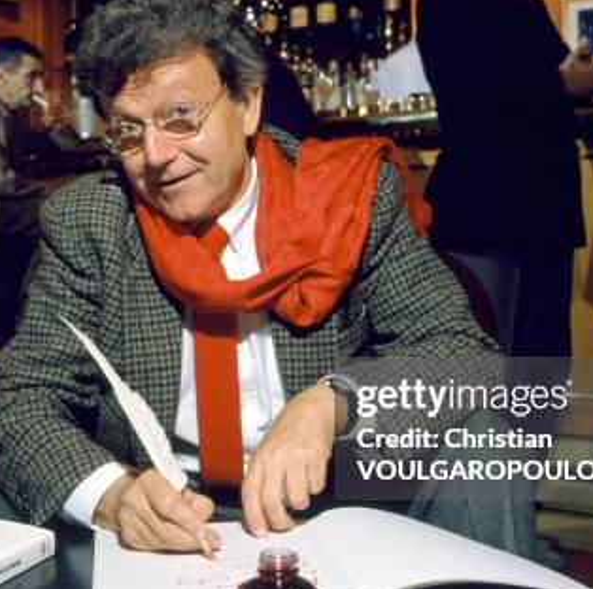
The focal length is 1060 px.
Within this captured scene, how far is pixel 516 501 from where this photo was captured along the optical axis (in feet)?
4.42

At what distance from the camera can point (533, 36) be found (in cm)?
267

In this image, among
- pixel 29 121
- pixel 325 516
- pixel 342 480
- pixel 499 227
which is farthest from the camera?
pixel 29 121

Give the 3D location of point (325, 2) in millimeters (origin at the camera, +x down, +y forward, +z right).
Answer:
(-1624, 5830, 164)

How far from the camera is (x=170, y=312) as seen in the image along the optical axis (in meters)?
1.52

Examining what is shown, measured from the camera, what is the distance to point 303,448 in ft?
3.99

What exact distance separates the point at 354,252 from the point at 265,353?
0.20 m

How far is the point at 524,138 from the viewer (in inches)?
102

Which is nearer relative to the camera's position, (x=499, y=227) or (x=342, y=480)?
(x=342, y=480)

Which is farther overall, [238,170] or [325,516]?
[238,170]

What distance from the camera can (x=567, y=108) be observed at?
268 cm

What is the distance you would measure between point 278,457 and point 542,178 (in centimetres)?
159

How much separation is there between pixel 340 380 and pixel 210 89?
0.45m

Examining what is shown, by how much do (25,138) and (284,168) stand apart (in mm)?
2890

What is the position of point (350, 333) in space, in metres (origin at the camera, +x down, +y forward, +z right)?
(0.06, 1.57, 0.08)

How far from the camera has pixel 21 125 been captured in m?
4.43

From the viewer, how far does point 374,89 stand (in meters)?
4.52

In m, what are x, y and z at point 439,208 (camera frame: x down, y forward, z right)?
(-0.22, 2.67, 0.36)

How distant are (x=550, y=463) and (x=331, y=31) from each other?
11.4ft

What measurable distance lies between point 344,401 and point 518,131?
1.44 meters

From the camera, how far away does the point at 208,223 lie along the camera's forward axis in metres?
1.57

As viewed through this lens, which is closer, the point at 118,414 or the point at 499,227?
the point at 118,414

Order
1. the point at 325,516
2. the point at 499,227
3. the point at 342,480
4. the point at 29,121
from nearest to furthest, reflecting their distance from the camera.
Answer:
the point at 325,516 → the point at 342,480 → the point at 499,227 → the point at 29,121
